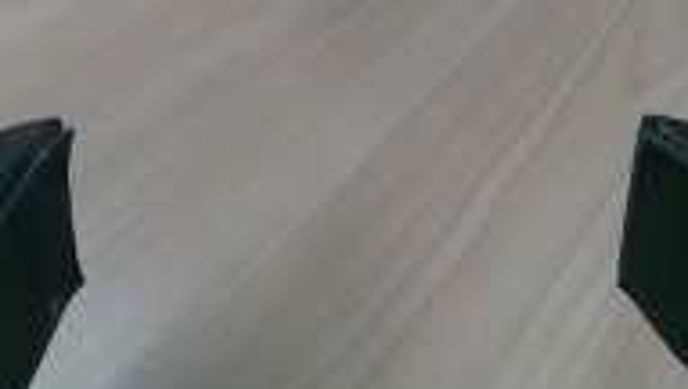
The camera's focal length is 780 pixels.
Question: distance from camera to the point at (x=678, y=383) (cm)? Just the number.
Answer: 15.8

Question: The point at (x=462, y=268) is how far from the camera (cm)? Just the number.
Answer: 15.9

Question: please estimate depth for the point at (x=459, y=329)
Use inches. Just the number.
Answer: 5.9

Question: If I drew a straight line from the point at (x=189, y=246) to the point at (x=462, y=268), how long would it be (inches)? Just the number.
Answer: 2.1

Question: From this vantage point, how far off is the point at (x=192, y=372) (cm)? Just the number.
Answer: 13.2

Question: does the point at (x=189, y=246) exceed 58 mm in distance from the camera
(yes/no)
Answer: Yes.

